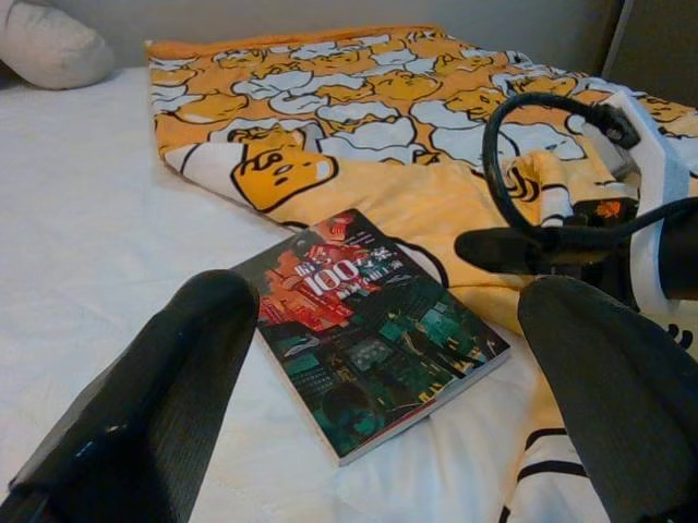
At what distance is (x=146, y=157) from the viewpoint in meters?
0.606

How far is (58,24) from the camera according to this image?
850mm

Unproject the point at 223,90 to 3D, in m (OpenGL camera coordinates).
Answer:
(-0.238, 0.315, -0.809)

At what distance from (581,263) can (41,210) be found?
1.810ft

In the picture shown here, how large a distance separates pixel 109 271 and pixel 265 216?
0.158 metres

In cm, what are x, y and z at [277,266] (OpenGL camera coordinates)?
(-6.4, -0.4, -37.6)

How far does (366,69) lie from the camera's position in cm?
89.6

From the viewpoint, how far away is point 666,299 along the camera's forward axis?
0.210m

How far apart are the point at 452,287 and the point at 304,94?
56.9 centimetres

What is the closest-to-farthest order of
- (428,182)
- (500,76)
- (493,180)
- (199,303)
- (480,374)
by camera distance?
(199,303), (493,180), (480,374), (428,182), (500,76)

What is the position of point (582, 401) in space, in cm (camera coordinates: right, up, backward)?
(4.3, -2.6, -8.1)

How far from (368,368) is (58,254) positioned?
0.340 meters

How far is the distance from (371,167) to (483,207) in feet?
0.471

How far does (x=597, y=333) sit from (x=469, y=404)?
22.0cm

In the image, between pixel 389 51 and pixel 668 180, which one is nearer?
pixel 668 180

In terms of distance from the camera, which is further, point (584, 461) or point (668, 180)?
point (668, 180)

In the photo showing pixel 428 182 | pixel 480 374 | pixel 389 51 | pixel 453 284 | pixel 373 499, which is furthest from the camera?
pixel 389 51

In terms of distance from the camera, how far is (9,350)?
0.331 meters

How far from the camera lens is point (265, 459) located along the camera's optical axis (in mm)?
255

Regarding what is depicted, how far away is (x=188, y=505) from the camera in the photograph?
0.073 metres

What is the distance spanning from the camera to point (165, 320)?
0.072 meters

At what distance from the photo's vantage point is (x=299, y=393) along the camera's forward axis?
28.1 centimetres
